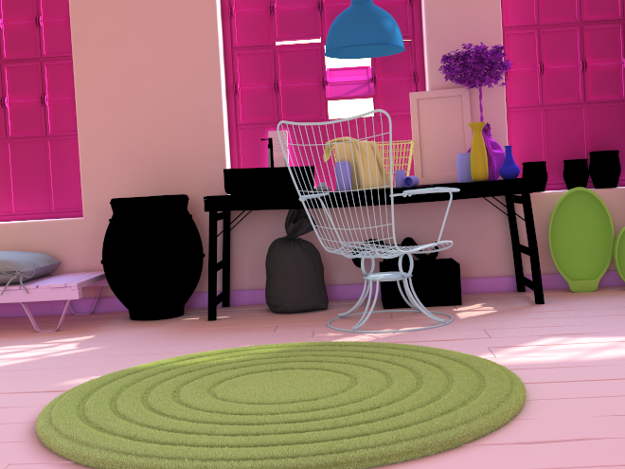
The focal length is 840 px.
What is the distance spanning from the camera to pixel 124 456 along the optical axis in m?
2.63

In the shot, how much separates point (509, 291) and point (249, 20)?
279cm

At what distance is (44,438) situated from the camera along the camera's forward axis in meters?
2.93

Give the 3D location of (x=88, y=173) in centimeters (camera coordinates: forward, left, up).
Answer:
(621, 166, 45)

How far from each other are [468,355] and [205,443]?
148cm

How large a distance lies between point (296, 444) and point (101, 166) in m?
4.06

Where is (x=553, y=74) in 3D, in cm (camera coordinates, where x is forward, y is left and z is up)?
(621, -179, 119)

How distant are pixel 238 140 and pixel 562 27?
8.40ft

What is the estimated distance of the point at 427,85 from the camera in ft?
20.0

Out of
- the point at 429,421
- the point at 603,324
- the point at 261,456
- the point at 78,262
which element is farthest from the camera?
the point at 78,262

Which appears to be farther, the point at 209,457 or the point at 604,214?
the point at 604,214

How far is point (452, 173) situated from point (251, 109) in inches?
62.6

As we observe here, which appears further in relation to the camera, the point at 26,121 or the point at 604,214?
the point at 26,121

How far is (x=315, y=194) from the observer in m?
5.13

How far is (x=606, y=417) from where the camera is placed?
114 inches

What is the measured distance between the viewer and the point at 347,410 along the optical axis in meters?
2.97

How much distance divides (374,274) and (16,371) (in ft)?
6.89

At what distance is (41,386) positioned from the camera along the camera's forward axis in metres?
3.87

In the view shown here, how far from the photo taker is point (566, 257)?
6.01 meters

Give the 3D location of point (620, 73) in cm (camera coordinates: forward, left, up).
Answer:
(618, -228, 119)

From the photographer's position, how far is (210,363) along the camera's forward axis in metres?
3.91

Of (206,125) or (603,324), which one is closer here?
(603,324)

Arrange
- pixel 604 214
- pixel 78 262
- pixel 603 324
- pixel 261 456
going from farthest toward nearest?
1. pixel 78 262
2. pixel 604 214
3. pixel 603 324
4. pixel 261 456
